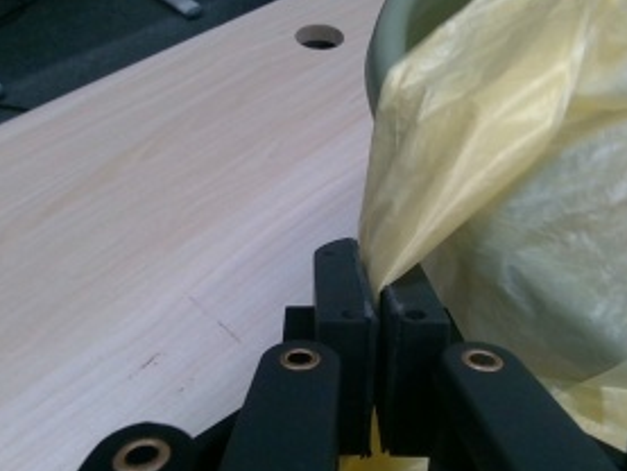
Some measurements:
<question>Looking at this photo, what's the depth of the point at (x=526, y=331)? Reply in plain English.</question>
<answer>The photo places the point at (x=526, y=331) at a depth of 11.1 centimetres.</answer>
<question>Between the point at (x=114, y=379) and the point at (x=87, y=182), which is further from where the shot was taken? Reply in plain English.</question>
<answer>Between the point at (x=87, y=182) and the point at (x=114, y=379), the object deeper in the scene is the point at (x=87, y=182).</answer>
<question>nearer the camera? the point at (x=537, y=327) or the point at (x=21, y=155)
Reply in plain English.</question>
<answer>Between the point at (x=537, y=327) and the point at (x=21, y=155), the lens is nearest to the point at (x=537, y=327).</answer>
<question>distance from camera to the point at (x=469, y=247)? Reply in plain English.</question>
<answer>The photo places the point at (x=469, y=247) at a depth of 11.3 centimetres.</answer>
